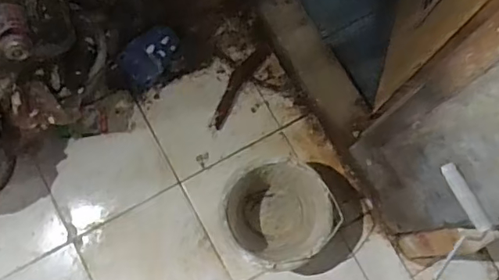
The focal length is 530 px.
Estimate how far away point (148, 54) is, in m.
1.317
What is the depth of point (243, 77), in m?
1.391
